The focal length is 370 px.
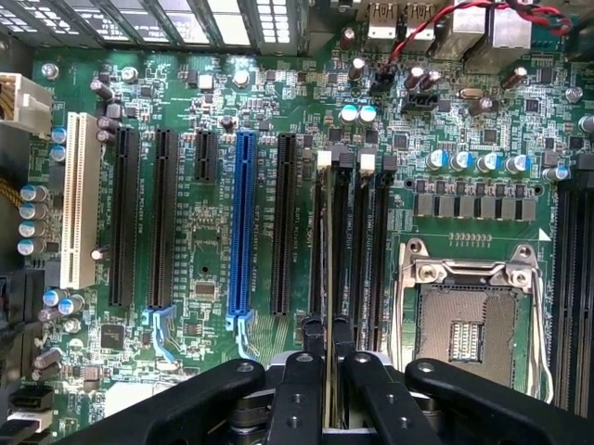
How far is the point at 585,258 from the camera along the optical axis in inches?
7.10

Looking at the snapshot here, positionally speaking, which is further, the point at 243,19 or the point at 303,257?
the point at 303,257

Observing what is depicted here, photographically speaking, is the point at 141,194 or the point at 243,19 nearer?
the point at 243,19

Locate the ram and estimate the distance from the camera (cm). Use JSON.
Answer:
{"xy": [330, 240], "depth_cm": 18.3}

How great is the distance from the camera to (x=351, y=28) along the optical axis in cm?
18.3

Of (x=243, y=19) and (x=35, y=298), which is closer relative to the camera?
(x=243, y=19)

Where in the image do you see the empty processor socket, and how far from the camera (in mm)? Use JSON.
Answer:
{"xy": [469, 324], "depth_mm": 184}

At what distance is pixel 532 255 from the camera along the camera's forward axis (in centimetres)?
18.4

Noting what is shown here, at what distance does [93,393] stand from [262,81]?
0.185 metres

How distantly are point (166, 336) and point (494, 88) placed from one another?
0.211m

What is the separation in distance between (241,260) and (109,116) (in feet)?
0.329

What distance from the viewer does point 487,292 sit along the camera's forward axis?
0.603 ft

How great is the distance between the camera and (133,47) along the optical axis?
18.7cm

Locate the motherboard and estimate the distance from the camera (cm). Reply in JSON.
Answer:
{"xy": [196, 233], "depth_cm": 18.9}

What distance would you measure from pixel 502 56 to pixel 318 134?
0.091 metres

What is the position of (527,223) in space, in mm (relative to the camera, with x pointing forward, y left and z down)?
(185, -118, -1)

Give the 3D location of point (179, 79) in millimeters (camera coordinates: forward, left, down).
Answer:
(188, 60, -77)

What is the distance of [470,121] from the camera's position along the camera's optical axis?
0.610ft

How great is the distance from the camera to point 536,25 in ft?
0.574

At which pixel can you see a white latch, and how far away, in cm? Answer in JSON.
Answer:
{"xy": [325, 159], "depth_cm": 17.1}

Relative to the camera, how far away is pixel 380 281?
7.20 inches
